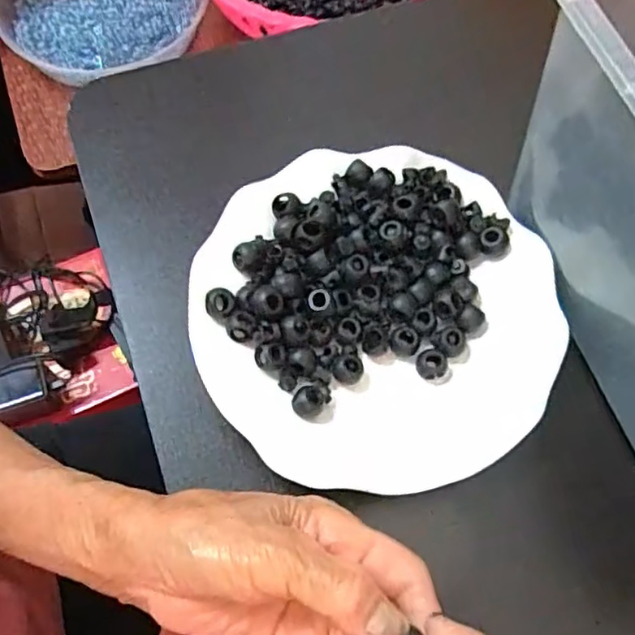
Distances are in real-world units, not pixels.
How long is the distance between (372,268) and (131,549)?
0.585ft

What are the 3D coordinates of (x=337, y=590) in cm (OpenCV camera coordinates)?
(0.7, 9.8, 21.5)

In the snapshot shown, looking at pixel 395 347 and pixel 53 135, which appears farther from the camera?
pixel 53 135

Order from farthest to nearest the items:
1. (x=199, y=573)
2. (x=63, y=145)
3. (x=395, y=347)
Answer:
(x=63, y=145)
(x=395, y=347)
(x=199, y=573)

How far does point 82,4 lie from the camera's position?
2.288ft

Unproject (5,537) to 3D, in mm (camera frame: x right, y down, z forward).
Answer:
(-149, 106, 280)

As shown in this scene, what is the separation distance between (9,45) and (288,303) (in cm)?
54.9

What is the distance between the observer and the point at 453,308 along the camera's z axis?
0.32 metres

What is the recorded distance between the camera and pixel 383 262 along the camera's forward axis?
1.071 ft

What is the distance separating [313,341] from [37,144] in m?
0.46

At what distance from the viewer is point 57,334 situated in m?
0.71

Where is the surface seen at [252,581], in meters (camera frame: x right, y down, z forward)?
(-0.024, 0.097, 0.219)

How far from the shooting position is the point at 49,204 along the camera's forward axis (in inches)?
42.08

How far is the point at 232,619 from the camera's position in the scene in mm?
246

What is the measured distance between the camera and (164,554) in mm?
232

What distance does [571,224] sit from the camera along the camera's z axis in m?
0.34

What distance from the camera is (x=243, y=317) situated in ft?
1.00

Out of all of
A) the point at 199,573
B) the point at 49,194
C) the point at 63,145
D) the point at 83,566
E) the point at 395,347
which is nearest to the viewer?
the point at 199,573

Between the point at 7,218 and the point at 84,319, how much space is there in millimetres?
488

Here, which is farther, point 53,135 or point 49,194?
point 49,194

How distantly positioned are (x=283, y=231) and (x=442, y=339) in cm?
9.9

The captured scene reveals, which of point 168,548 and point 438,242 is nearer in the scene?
point 168,548

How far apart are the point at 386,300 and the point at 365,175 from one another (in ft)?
0.23
